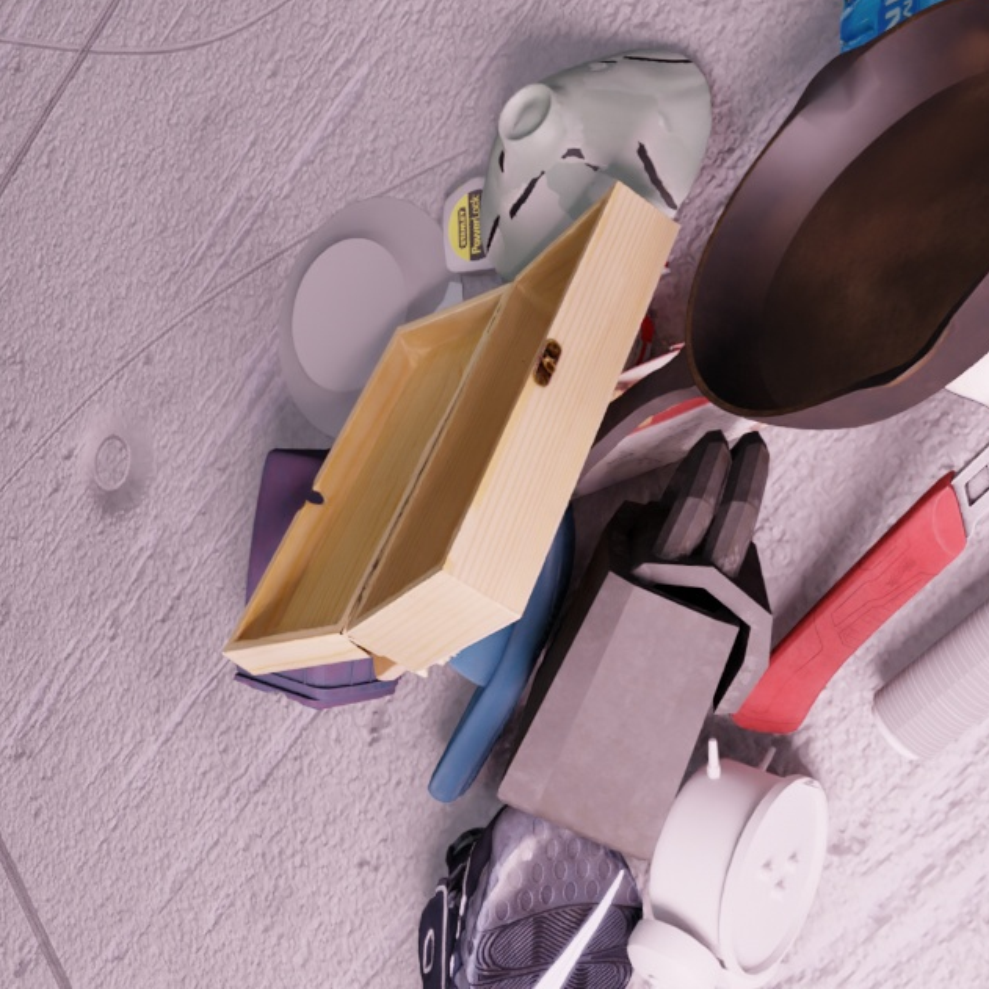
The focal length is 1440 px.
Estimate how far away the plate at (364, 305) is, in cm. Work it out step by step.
Edges: (437, 219), (284, 384)
Real size parallel to the image plane ≈ 15.6 cm
Size in the image = √((437 − 284)² + (384 − 219)²) = 225 px
Depth = focal length × real size / size in the image = 1440 × 15.6 / 225 = 99.8 cm
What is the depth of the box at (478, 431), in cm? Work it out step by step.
Edges: (611, 186), (356, 660)
Real size parallel to the image plane ≈ 29.5 cm
Size in the image = √((611 − 356)² + (660 − 186)²) = 538 px
Depth = focal length × real size / size in the image = 1440 × 29.5 / 538 = 79.0 cm
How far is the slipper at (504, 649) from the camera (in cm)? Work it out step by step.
Edges: (565, 513), (432, 798)
Real size parallel to the image plane ≈ 18.9 cm
Size in the image = √((565 − 432)² + (798 − 513)²) = 315 px
Depth = focal length × real size / size in the image = 1440 × 18.9 / 315 = 86.4 cm
